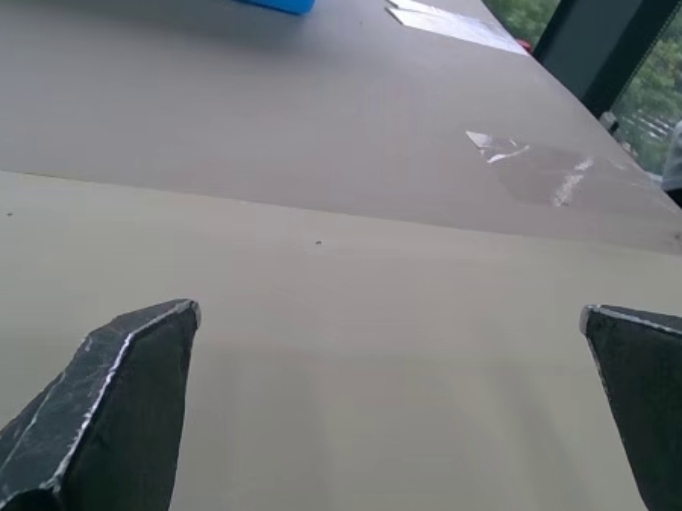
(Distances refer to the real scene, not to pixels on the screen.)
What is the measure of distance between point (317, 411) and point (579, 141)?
1.033 ft

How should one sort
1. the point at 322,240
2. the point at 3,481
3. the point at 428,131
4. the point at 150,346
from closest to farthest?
the point at 3,481
the point at 150,346
the point at 322,240
the point at 428,131

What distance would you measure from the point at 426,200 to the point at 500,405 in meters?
0.113

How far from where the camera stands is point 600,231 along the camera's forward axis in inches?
11.37

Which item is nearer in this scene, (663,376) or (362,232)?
(663,376)

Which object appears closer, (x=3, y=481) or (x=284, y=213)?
(x=3, y=481)

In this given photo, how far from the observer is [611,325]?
0.312 feet

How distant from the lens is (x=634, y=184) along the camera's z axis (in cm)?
36.0

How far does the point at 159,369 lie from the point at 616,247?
24.8 centimetres

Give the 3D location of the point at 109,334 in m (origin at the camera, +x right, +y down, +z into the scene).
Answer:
(-0.030, 0.010, 0.078)

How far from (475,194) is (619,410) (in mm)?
189

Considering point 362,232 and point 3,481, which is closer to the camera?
point 3,481

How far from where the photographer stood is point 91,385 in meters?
0.068

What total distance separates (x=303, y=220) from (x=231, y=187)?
29 millimetres

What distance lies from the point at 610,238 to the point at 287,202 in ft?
0.537

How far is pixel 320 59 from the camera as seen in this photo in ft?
1.144

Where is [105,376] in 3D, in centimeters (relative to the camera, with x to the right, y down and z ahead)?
(-2.7, 1.4, 6.9)

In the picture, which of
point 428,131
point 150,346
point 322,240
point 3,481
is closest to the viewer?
point 3,481

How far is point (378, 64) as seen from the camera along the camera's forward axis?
1.234 feet

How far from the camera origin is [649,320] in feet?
0.285

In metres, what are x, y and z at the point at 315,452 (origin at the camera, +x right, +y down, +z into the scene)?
(-0.005, 0.044, 0.133)

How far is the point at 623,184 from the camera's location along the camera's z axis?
0.352 metres

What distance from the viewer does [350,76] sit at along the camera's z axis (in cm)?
34.6
